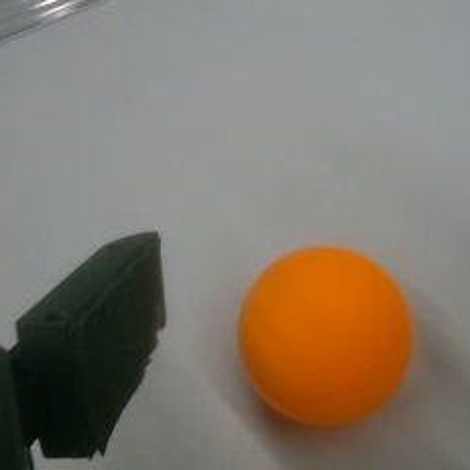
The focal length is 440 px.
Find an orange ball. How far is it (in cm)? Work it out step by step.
Location: (326, 334)
Edge pixels: (325, 247), (325, 426)
Size in the image = 426 − 247 = 179 px
Actual size ≈ 4.0 cm
Depth = focal length × actual size ÷ size in the image = 440 × 4.0 ÷ 179 = 9.8 cm
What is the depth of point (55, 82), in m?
0.199
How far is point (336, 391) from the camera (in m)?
0.093
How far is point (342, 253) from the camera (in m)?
0.101
